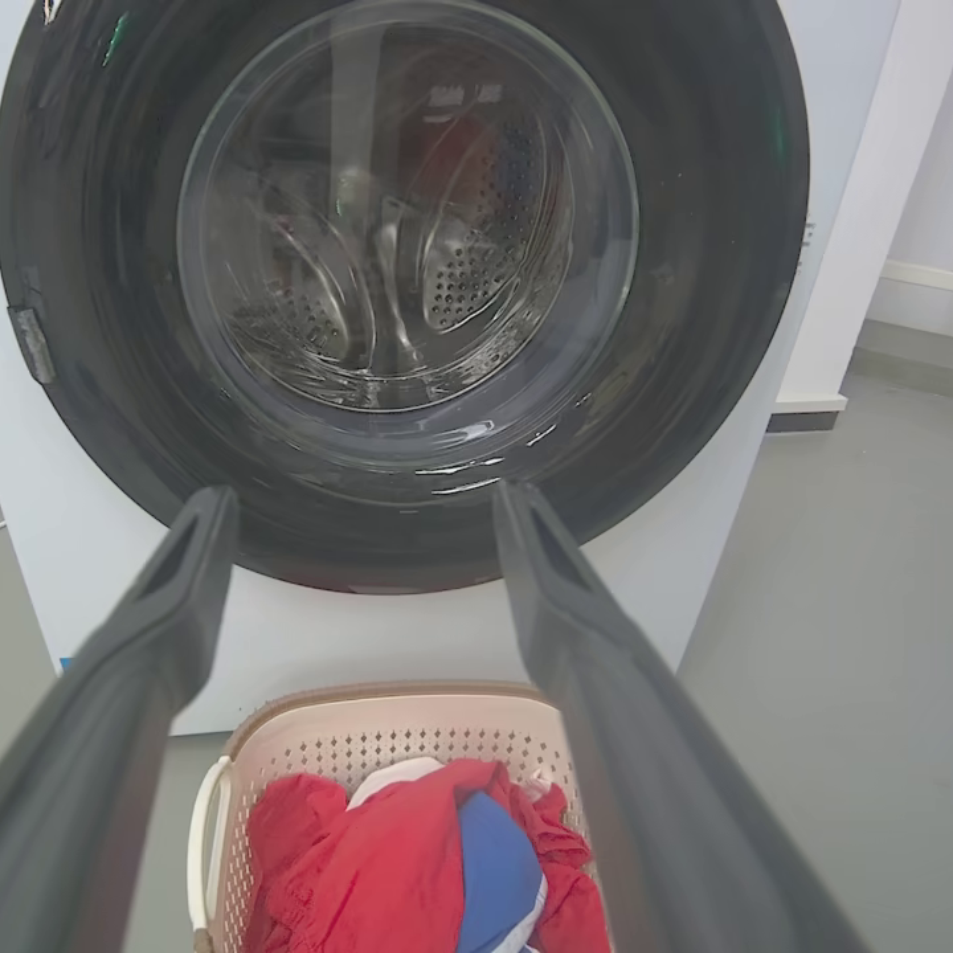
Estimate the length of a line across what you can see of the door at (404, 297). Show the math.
True size ≈ 48.0 cm
Opposite edges: (7, 297), (778, 297)
Size in pixels = 778 - 7 = 771 px
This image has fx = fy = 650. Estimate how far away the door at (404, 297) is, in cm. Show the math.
Depth = focal length · true size / size in pixels = 650 · 48.0 / 771 = 40.5 cm
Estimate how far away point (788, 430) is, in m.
1.273
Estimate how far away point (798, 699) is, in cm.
72.3
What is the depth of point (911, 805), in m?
0.610
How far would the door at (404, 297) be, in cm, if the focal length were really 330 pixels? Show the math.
Depth = focal length · true size / size in pixels = 330 · 48.0 / 771 = 20.5 cm
